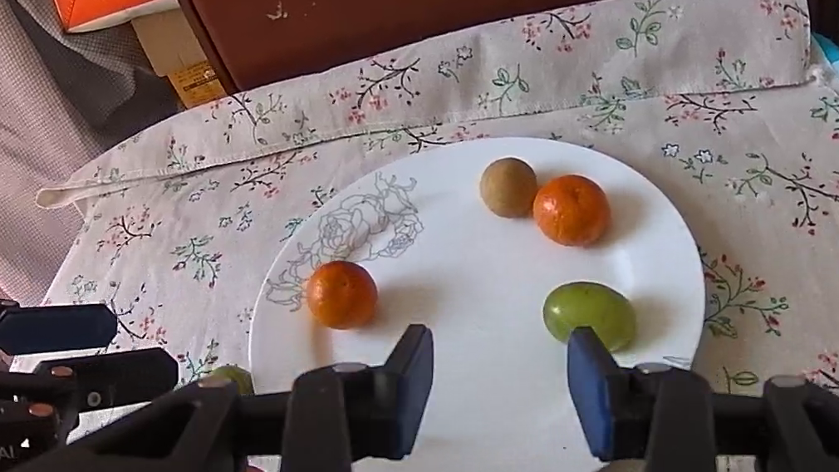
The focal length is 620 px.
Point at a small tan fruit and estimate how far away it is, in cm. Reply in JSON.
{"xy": [510, 181], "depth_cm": 29.3}
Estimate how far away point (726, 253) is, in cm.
27.0
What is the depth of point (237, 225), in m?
0.354
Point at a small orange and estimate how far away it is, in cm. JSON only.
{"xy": [570, 208], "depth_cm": 26.9}
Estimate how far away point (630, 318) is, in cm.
22.8
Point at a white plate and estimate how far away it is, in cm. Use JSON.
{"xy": [501, 440], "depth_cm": 21.8}
